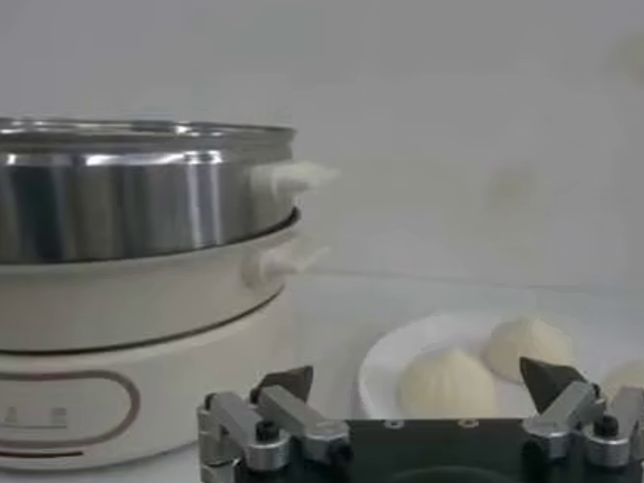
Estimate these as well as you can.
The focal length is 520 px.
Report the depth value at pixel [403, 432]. 15.6 centimeters
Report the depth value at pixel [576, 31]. 61.7 centimeters
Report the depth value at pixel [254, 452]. 14.4 centimeters
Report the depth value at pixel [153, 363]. 34.9 centimeters
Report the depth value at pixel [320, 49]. 70.9 centimeters
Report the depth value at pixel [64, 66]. 80.3 centimeters
